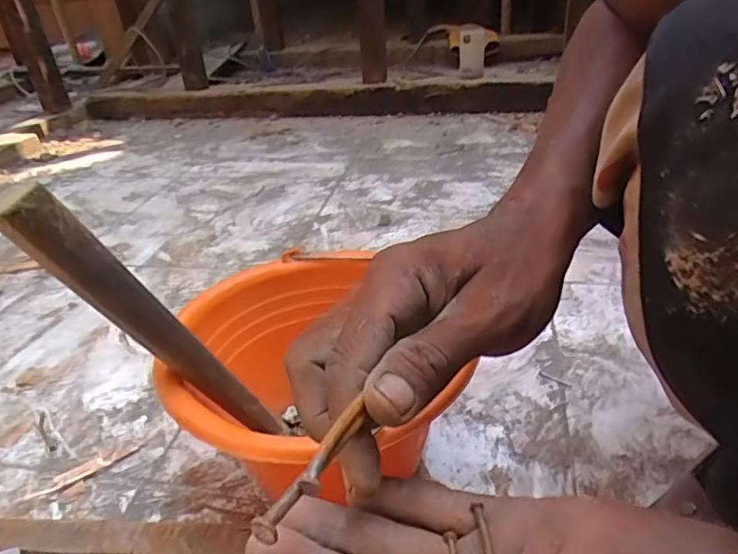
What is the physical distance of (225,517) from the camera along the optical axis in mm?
488

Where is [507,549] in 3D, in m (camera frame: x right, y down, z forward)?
(0.050, 0.098, 0.196)

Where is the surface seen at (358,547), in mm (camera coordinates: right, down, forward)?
(-4, 99, 199)

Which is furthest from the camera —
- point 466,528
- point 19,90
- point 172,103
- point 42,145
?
point 19,90

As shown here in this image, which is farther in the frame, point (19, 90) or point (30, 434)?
point (19, 90)

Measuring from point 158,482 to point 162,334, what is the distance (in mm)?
225

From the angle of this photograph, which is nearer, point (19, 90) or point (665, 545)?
point (665, 545)

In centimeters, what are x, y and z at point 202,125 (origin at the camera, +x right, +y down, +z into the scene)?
(-47.7, -43.3, 155.1)

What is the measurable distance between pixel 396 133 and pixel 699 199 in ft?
4.109

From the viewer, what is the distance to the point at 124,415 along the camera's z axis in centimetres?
60.2

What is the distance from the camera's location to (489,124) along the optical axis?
1365mm

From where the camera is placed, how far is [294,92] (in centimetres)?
155.9

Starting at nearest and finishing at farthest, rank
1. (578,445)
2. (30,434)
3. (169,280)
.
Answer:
1. (578,445)
2. (30,434)
3. (169,280)

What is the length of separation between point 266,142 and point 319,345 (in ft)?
4.060

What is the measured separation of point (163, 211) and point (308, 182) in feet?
0.972

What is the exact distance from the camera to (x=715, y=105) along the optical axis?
14.5 centimetres

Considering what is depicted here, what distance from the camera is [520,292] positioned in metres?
0.210

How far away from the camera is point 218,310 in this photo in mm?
504

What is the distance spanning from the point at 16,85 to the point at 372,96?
1.646 meters

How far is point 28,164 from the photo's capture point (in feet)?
4.726

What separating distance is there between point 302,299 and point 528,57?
1.569 metres

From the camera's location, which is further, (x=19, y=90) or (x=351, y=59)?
(x=19, y=90)

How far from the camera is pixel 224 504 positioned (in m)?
0.499
